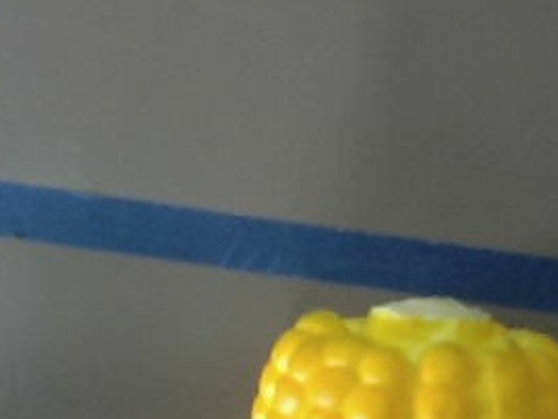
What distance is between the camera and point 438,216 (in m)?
0.176

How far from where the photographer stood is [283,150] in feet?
0.571

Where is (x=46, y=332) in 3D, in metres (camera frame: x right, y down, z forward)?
(-0.043, 0.023, 0.173)

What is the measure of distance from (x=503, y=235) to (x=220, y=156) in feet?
0.174

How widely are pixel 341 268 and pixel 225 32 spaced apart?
47mm

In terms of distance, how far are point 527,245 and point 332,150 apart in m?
0.039

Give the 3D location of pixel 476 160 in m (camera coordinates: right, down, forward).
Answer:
(0.035, -0.009, 0.176)

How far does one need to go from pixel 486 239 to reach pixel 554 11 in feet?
0.138

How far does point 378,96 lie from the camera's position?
0.175 metres

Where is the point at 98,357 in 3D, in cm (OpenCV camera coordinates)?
(-3.3, 2.7, 17.3)

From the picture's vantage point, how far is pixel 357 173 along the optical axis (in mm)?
175

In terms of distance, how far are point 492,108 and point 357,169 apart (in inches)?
1.03

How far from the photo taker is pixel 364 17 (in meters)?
0.174

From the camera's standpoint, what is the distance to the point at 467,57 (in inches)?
6.91

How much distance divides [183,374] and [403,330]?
0.166ft

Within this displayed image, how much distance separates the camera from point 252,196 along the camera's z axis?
174 mm

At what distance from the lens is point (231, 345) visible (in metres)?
0.175

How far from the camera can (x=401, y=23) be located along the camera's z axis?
0.573 feet
